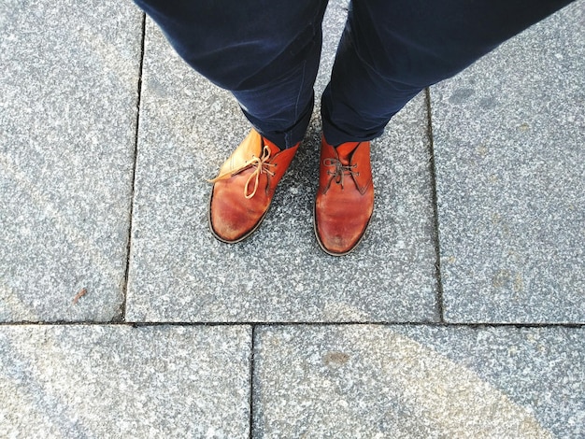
Input: Before I do anything, I need to know how wide the brown leather shoe at column 343, row 196 is. In meters, please.
Output: About 0.10 m
Input: Length of the tied shoelace bow at column 255, row 175 in meters?
Output: About 0.11 m
Input: What's the range from the camera to the brown leather shoe at column 343, row 196 in meters?
Output: About 1.45 m
